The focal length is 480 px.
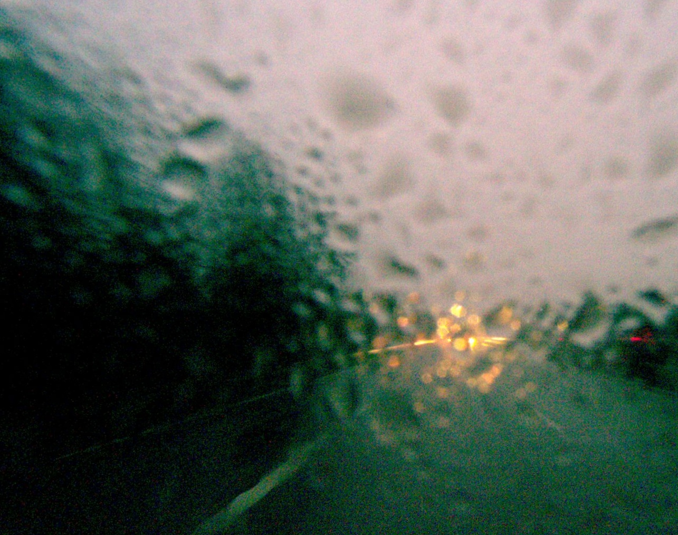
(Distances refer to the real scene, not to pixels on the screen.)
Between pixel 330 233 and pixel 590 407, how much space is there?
1066 inches

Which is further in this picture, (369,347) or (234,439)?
(369,347)

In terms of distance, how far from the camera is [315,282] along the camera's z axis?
36457 mm

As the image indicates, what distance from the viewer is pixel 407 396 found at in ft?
43.3

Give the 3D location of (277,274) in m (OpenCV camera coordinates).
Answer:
(-2.87, 0.46, 25.45)

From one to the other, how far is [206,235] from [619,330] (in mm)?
48235

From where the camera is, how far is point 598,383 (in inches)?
522

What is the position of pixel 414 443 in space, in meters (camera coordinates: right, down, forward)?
(1.15, 2.72, 7.17)

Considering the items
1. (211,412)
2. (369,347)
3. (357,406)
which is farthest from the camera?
(369,347)

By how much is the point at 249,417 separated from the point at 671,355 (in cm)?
1262

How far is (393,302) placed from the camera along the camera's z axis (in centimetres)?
7790

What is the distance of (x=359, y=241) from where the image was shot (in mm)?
37306

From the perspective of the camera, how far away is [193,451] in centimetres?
817

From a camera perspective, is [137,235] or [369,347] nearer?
[137,235]

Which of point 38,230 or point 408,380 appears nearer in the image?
point 38,230

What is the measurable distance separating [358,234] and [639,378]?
2597 centimetres

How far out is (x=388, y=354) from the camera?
47165 mm

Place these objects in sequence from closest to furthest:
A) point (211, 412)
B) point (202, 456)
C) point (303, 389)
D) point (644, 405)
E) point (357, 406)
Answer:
point (202, 456)
point (644, 405)
point (357, 406)
point (211, 412)
point (303, 389)

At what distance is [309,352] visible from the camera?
37557 mm

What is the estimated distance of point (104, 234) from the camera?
1427cm

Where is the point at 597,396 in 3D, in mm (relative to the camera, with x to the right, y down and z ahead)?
(6268, 3080, 10481)

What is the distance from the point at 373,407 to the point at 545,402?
13.7ft

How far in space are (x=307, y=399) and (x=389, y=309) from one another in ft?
201
